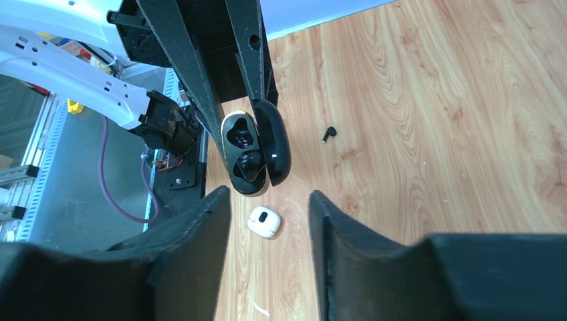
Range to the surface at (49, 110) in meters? 0.849
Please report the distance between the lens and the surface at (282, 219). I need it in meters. 0.493
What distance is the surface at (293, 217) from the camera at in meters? 0.488
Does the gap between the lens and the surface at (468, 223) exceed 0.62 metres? no
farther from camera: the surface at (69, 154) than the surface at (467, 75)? yes
